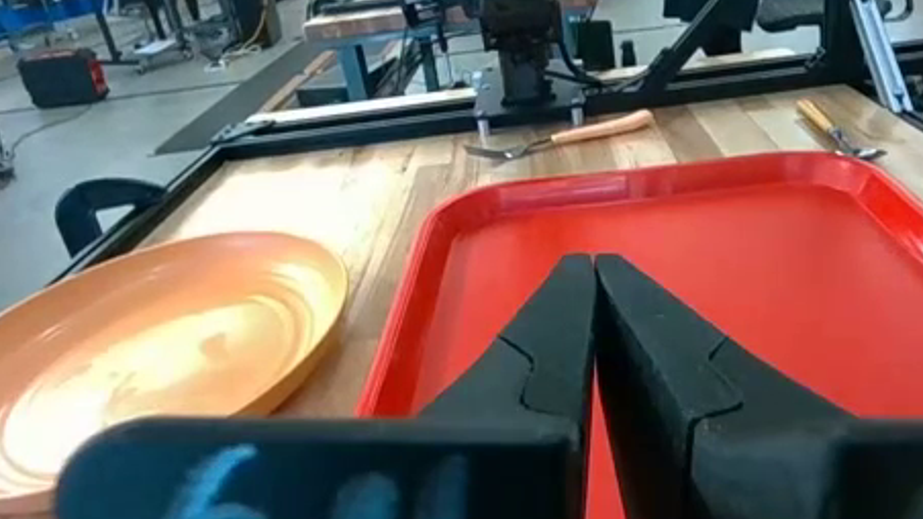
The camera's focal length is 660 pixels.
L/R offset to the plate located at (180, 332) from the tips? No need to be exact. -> From here, 10 inches left.
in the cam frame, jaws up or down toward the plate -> Nudge it down.
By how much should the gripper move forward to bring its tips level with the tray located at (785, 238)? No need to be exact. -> 13 inches.
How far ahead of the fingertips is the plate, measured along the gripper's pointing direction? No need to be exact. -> Around 12 inches to go.
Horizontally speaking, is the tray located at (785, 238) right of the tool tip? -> yes
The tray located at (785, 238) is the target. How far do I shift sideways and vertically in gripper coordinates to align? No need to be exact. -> You'd move 6 inches right and 6 inches down.
